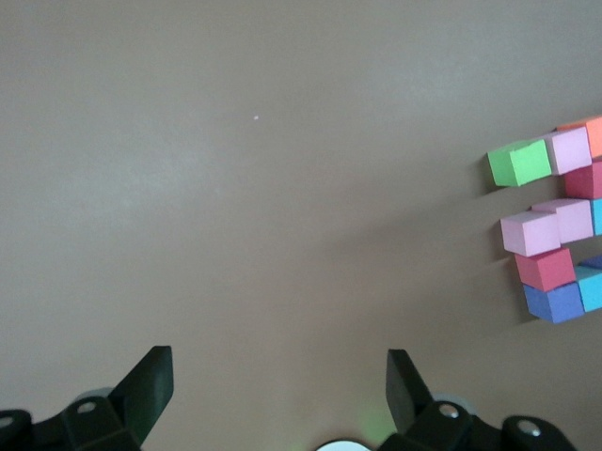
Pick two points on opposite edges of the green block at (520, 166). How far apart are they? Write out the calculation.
True span ≈ 6.7 cm
Edge pixels: (514, 143), (525, 182)
Apparent span = √((525 - 514)² + (182 - 143)²) = 41 px
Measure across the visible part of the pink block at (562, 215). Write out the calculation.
True span ≈ 7.5 cm
Edge pixels: (559, 199), (569, 241)
Apparent span = √((569 - 559)² + (241 - 199)²) = 43 px
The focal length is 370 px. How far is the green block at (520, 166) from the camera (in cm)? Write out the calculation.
Depth = focal length · true span / apparent span = 370 · 6.7 / 41 = 60.5 cm
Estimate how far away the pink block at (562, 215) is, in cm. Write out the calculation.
Depth = focal length · true span / apparent span = 370 · 7.5 / 43 = 64.5 cm
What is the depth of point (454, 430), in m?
0.096
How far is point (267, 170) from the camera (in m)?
0.601
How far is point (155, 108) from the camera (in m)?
0.570
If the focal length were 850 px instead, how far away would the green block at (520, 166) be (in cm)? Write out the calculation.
Depth = focal length · true span / apparent span = 850 · 6.7 / 41 = 138.9 cm
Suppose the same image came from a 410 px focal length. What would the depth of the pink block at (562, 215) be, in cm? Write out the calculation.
Depth = focal length · true span / apparent span = 410 · 7.5 / 43 = 71.5 cm
